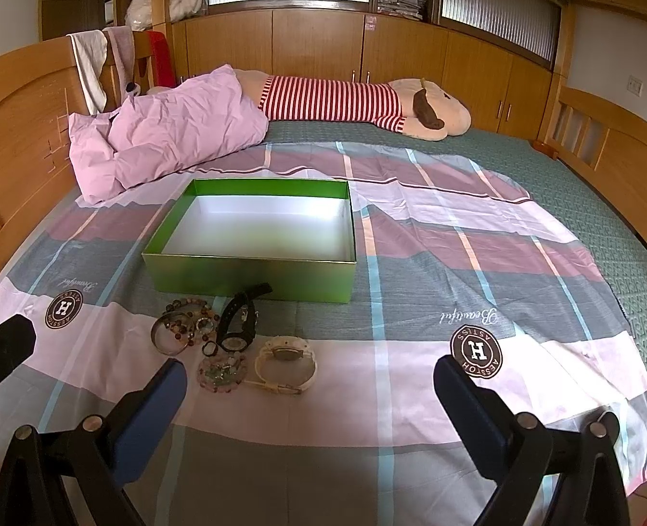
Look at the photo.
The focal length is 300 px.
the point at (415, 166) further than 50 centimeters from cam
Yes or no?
yes
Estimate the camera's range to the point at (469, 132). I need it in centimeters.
roughly 113.7 centimeters
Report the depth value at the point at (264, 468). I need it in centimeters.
roughly 22.5 centimeters
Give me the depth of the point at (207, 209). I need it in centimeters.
roughly 51.3 centimeters
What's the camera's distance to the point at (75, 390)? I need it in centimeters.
roughly 24.4 centimeters
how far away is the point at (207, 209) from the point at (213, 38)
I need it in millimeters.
roughly 997 millimeters
